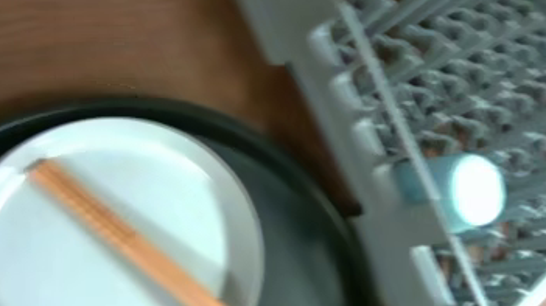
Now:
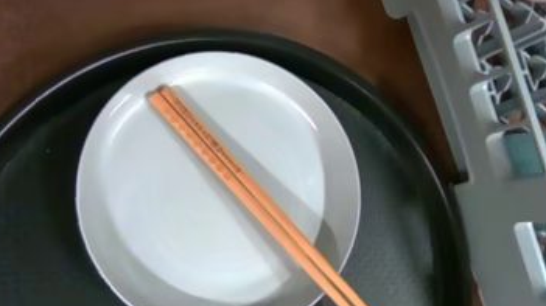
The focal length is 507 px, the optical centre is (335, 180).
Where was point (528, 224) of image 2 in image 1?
[422, 248]
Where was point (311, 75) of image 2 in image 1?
[200, 130]
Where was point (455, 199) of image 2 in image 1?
[354, 232]
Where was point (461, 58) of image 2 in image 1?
[342, 98]
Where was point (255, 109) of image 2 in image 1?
[144, 170]
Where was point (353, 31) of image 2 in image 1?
[239, 82]
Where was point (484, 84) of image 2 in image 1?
[367, 121]
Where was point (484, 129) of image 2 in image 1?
[371, 163]
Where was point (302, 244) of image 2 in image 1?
[206, 299]
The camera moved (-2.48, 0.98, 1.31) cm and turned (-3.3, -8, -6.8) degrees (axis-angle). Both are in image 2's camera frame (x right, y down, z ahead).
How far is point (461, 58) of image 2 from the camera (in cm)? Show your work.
In image 1: (342, 98)
Lens distortion: small
With the camera's turn undone = (342, 98) rotated by (3.3, 8, 6.8) degrees = (425, 72)
Disparity in x = 425 - 461 = -36 px
Pixels from centre = 425 - 335 = 90 px
Depth = (focal length * move right - pixels from centre * move ahead) / disparity = (507 * (-2.48) - 90 * 1.31) / (-36) = (-1257.36 - 117.9) / (-36) = -1375.26 / (-36) = 38.2 cm
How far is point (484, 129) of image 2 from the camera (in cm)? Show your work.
In image 1: (371, 163)
Lens distortion: small
With the camera's turn undone = (371, 163) rotated by (3.3, 8, 6.8) degrees = (447, 142)
Disparity in x = 447 - 484 = -37 px
Pixels from centre = 447 - 335 = 112 px
Depth = (focal length * move right - pixels from centre * move ahead) / disparity = (507 * (-2.48) - 112 * 1.31) / (-37) = (-1257.36 - 146.72) / (-37) = -1404.08 / (-37) = 37.9 cm
